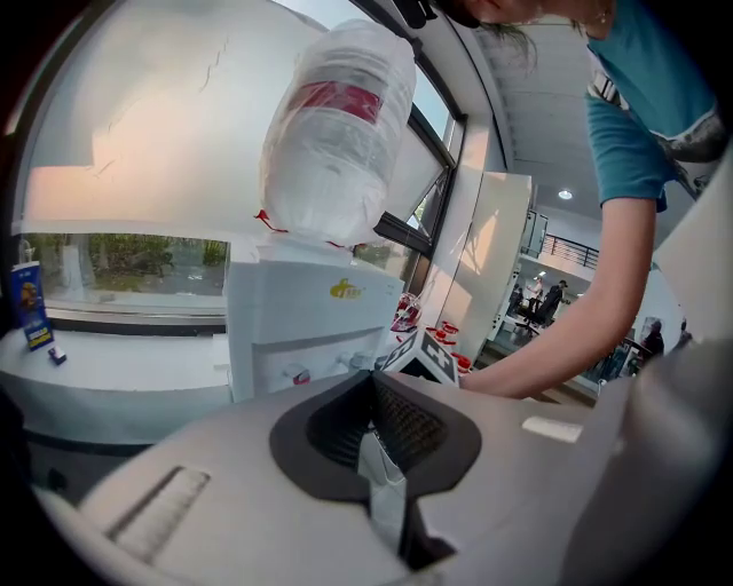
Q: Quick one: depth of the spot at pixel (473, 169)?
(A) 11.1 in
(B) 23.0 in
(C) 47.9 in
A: C
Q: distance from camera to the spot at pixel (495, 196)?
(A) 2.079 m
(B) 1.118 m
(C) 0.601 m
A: B
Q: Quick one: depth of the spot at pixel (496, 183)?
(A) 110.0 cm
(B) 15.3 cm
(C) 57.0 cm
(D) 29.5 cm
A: A
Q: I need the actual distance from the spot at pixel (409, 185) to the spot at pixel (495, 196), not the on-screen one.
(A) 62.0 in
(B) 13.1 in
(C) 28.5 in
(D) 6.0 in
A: C
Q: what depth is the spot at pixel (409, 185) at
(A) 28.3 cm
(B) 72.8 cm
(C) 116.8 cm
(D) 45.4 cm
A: C
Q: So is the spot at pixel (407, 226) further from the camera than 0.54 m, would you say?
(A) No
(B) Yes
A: B
